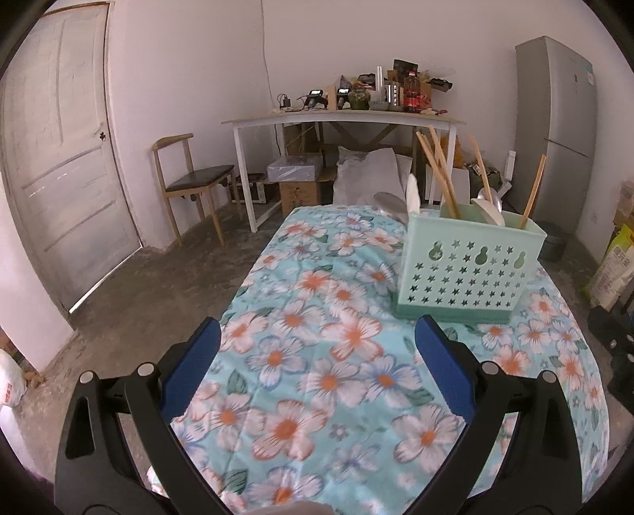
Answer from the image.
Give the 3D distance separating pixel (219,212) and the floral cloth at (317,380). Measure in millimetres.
1853 mm

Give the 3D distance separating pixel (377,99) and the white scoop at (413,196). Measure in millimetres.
1284 mm

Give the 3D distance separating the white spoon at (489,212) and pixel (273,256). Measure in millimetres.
341 mm

